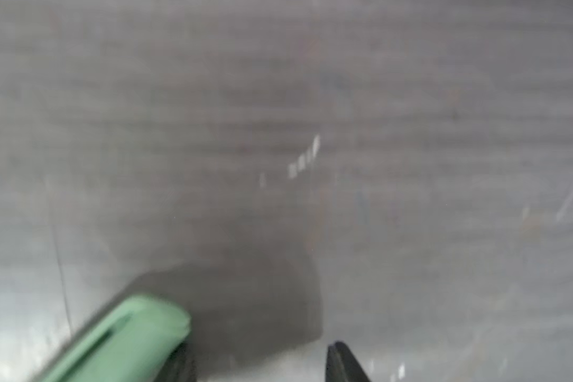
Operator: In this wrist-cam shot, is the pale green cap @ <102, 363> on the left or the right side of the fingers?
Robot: left
